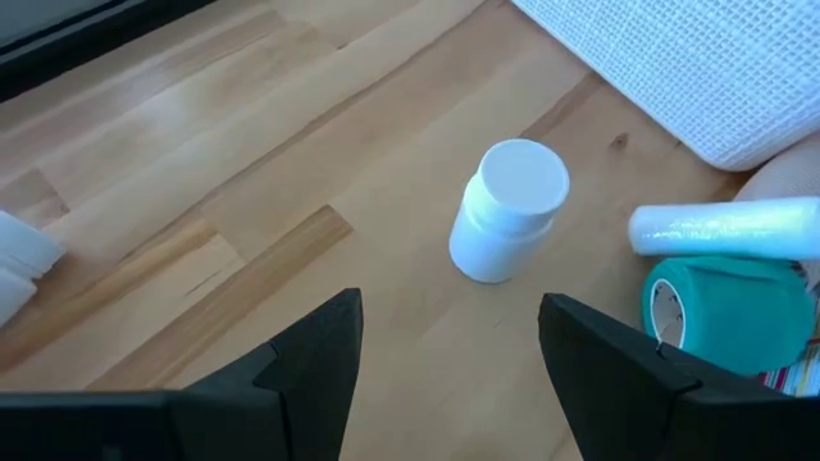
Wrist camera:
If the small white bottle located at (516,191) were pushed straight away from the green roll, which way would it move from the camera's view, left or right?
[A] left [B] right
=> [A] left
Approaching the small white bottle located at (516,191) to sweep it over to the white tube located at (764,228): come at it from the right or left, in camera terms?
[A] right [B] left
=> [B] left
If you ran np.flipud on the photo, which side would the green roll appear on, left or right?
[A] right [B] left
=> [A] right
